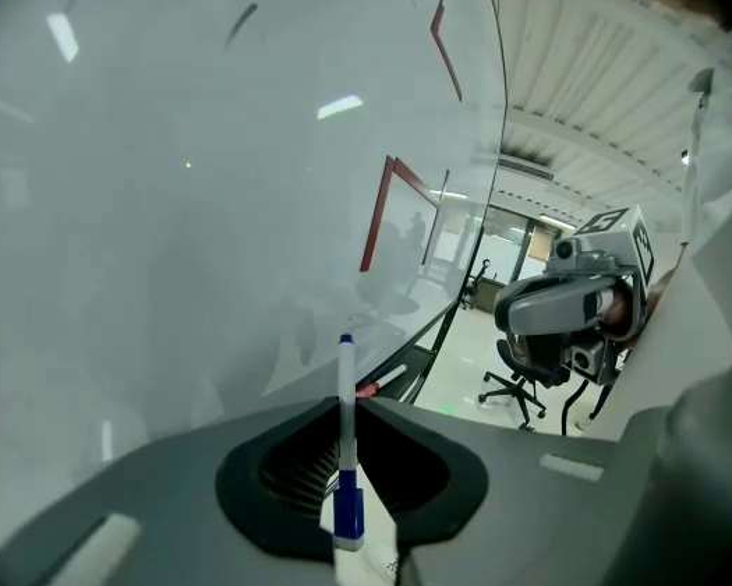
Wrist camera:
Which of the two, the spot at pixel (212, 313) or the spot at pixel (460, 282), is further from the camera? -> The spot at pixel (460, 282)
What distance is the spot at pixel (420, 366) from the camera at? In cm, please. Roughly is fine. -> Approx. 32 centimeters
From where the camera stands, is the spot at pixel (403, 247) or the spot at pixel (534, 263) closer? -> The spot at pixel (403, 247)
Tell me how far into the scene the spot at pixel (292, 382) sits, measured from the camera. In cm, please. Roughly is fine. -> Approx. 13 centimeters
I want to know how far the spot at pixel (467, 205) is from the camera. In cm, please. Roughly is fine. -> Approx. 40 centimeters
